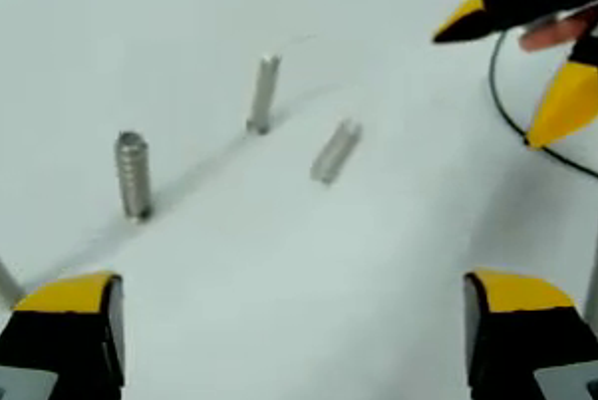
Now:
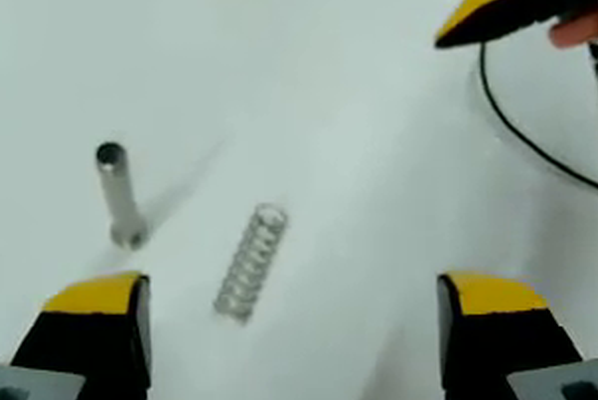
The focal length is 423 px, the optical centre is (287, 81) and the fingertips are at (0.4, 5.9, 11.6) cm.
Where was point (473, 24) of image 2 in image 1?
[459, 28]
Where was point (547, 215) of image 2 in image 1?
[527, 189]
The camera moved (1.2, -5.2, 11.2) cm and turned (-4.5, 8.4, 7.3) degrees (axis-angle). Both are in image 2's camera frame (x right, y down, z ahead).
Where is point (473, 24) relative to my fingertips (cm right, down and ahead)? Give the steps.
Match in image 1: (459, 28)
Lens distortion: too large to triangulate
Estimated depth ≈ 19.4 cm
Right of the camera ≈ 9.2 cm
Down from the camera ≈ -2.8 cm
Offset = (right, down, depth) - fingertips = (9.2, -2.8, 19.4) - (0.4, 5.9, 11.6) = (8.8, -8.7, 7.8) cm
Between the fingers? no
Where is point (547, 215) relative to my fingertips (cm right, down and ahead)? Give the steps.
Match in image 1: (527, 189)
Lens distortion: too large to triangulate
Estimated depth ≈ 21.2 cm
Right of the camera ≈ 15.8 cm
Down from the camera ≈ 8.1 cm
Offset = (right, down, depth) - fingertips = (15.8, 8.1, 21.2) - (0.4, 5.9, 11.6) = (15.4, 2.2, 9.6) cm
Between the fingers? no
